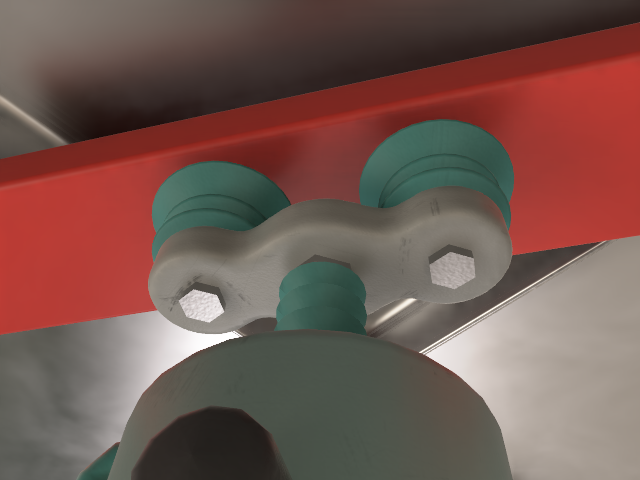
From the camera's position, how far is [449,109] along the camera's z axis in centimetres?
13.4

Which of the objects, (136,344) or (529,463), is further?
(529,463)

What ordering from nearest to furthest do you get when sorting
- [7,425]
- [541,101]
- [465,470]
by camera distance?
[465,470] < [541,101] < [7,425]

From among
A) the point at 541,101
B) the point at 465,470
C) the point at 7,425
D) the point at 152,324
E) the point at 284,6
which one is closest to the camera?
the point at 465,470

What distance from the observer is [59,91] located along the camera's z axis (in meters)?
0.183

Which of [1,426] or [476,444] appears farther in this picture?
[1,426]

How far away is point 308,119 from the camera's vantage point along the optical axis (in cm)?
13.8

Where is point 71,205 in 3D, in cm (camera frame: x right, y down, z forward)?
(-6.4, -0.9, 15.4)

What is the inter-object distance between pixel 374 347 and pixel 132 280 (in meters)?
0.117

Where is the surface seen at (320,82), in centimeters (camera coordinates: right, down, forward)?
(0.0, -4.7, 17.8)

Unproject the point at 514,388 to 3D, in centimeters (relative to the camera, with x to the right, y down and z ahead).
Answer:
(8.6, 6.5, 26.4)

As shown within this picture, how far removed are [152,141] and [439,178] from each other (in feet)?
0.248

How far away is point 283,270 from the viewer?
113 millimetres

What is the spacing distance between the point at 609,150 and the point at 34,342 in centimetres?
23.3

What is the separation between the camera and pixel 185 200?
12.5 centimetres

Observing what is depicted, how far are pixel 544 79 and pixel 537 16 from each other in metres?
0.046

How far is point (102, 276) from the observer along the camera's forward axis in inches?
6.63

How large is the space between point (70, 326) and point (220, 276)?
0.164m

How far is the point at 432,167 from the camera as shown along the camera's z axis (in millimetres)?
116

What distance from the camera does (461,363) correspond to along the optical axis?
0.256 metres

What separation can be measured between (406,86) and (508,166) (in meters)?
0.032

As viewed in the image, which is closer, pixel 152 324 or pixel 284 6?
pixel 284 6

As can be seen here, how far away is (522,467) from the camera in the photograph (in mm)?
301
